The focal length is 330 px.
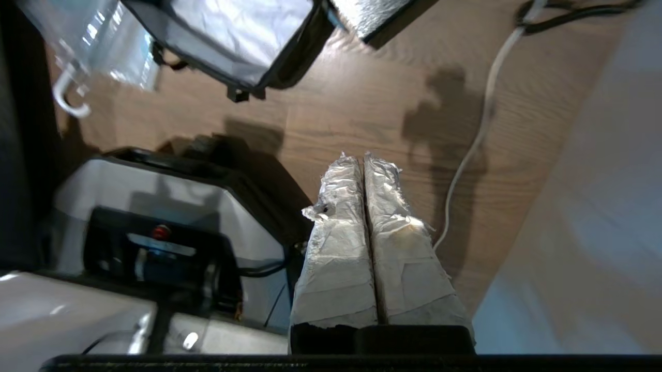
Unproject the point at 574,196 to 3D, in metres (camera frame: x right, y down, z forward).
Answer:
(0.479, 0.014, 0.654)

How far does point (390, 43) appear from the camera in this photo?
0.680 metres

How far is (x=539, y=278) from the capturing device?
699 millimetres

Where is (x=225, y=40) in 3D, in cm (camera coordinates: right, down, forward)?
(-22.1, -30.8, 68.8)

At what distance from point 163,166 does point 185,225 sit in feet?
0.365

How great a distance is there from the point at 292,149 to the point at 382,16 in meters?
0.363

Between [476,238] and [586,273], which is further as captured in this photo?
[476,238]

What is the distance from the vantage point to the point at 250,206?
0.588 m

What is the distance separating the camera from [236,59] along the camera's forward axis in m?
0.663

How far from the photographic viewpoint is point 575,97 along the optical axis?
68.0 cm

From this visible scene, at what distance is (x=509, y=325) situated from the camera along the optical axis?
2.529ft

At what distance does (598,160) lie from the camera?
2.000 ft

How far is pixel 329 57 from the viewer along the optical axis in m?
0.703

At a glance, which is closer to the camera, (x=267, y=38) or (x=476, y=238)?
(x=267, y=38)

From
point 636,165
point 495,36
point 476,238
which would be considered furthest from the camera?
point 476,238

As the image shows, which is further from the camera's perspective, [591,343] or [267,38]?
[267,38]

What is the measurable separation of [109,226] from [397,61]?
0.649 m

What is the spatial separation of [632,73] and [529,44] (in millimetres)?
176

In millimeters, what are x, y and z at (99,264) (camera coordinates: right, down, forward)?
(-465, 151, 662)

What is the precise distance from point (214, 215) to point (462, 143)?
21.31 inches

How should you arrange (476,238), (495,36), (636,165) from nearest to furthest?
(636,165)
(495,36)
(476,238)

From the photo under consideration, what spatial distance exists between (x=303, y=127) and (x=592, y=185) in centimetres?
58.4

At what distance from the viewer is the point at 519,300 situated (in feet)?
2.470
